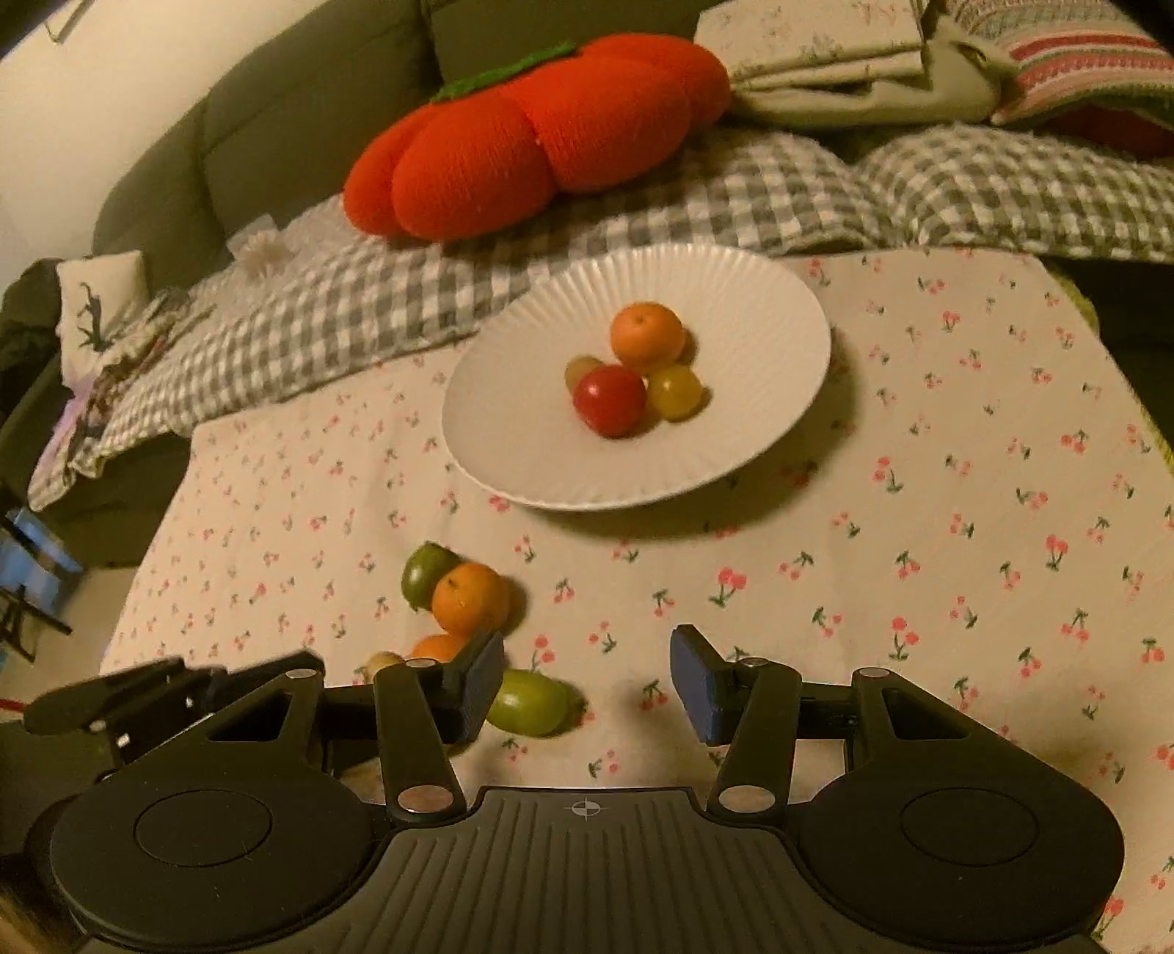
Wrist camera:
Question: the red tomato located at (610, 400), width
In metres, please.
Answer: About 0.04m

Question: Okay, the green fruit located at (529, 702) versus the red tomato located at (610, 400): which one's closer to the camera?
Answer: The green fruit

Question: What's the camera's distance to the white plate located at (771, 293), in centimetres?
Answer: About 28cm

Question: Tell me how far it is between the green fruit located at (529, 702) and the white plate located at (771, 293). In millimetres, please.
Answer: About 244mm

